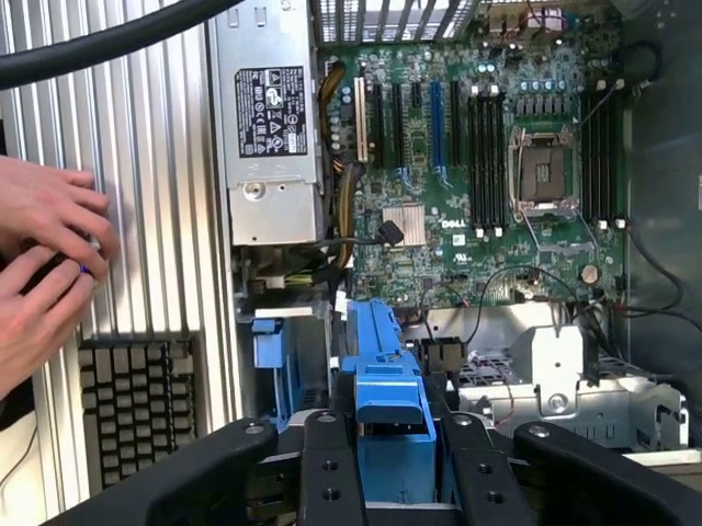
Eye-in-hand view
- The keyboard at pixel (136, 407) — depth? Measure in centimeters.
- 47.5 centimeters
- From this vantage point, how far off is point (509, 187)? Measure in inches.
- 18.7 inches
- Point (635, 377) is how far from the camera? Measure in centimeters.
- 41.3 centimeters
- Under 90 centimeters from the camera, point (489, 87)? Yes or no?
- yes
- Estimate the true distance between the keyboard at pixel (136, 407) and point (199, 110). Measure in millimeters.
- 338 millimeters
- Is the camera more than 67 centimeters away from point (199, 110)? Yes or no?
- no
